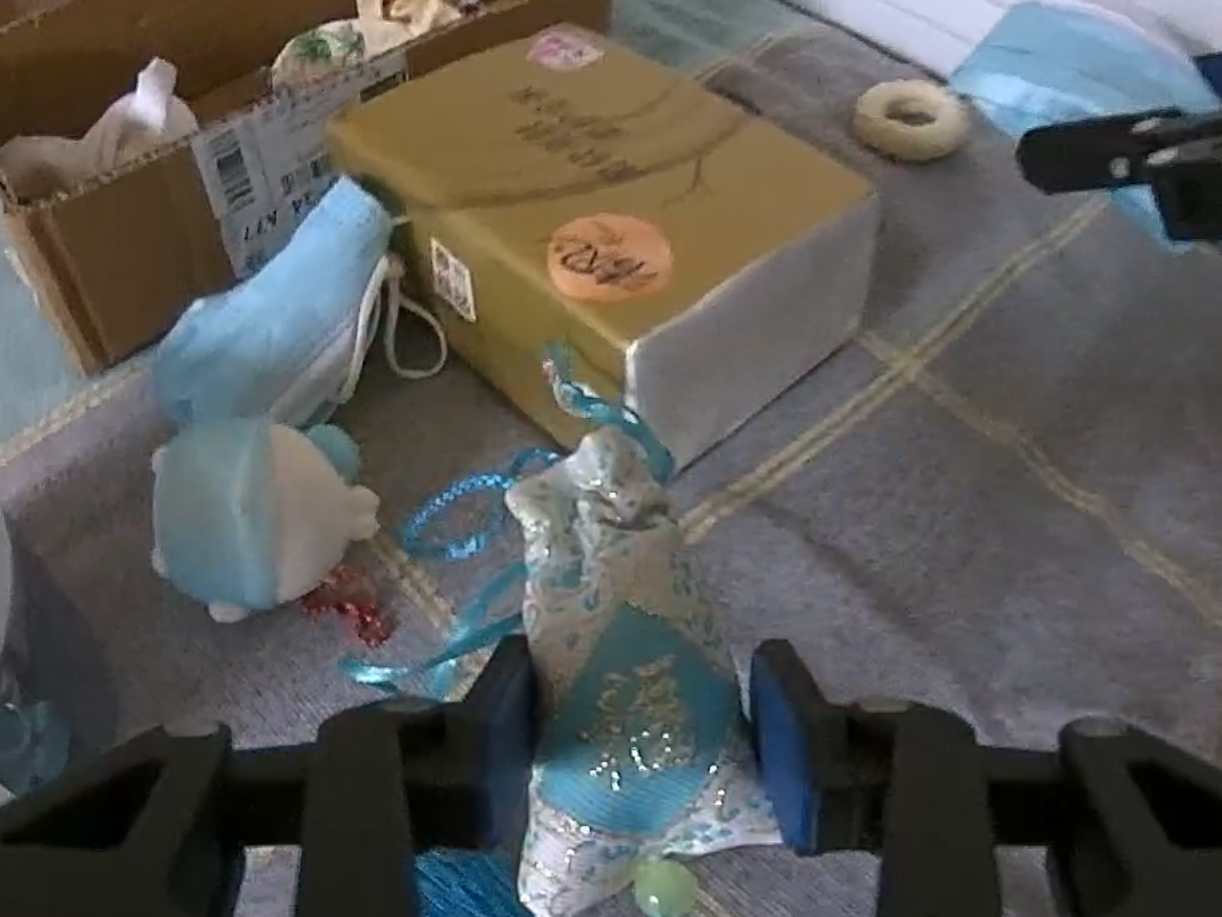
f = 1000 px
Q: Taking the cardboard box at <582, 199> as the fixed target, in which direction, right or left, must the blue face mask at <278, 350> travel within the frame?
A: right
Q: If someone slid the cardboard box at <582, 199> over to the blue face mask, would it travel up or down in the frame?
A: down
